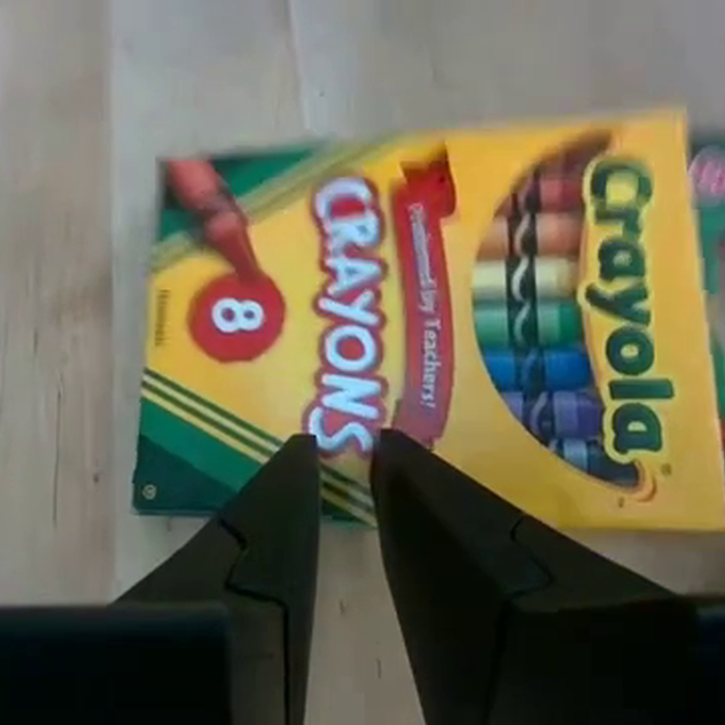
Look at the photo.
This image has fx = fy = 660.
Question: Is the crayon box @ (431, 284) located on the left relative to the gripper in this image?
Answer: no

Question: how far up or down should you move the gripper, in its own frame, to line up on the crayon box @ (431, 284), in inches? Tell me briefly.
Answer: Shift 1.1in up.

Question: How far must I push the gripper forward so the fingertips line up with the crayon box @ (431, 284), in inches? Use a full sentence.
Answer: Along the tool axis, the crayon box @ (431, 284) sits beyond the tool tip by 0.5in.

